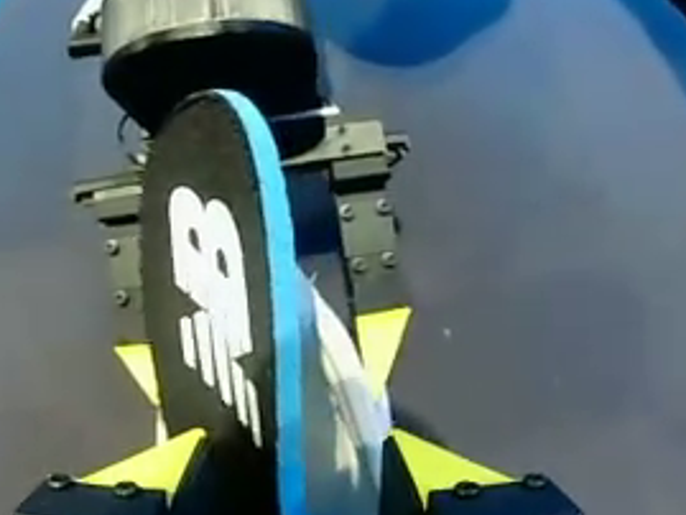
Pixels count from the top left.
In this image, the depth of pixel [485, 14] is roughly 37.0 cm.
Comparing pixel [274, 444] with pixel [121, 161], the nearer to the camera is pixel [274, 444].
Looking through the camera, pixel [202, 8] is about 13.1 cm away.
